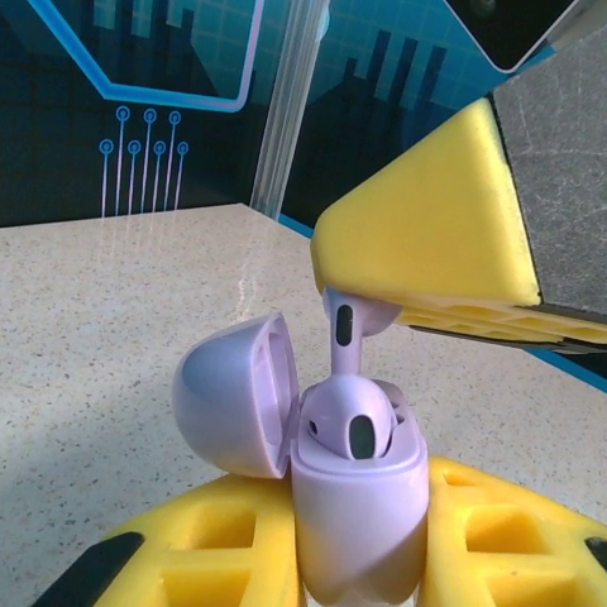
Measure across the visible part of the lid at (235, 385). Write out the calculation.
Real size ≈ 2.2 cm
Endpoints: (235, 325), (235, 473)
Size in the image = 473 - 325 = 148 px
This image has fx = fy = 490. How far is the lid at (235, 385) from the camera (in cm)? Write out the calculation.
Depth = focal length × real size / size in the image = 490 × 2.2 / 148 = 7.3 cm
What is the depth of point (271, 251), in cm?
65.8
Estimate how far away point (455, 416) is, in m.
0.441
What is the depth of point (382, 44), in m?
0.677
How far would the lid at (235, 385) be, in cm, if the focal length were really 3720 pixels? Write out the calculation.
Depth = focal length × real size / size in the image = 3720 × 2.2 / 148 = 55.3 cm
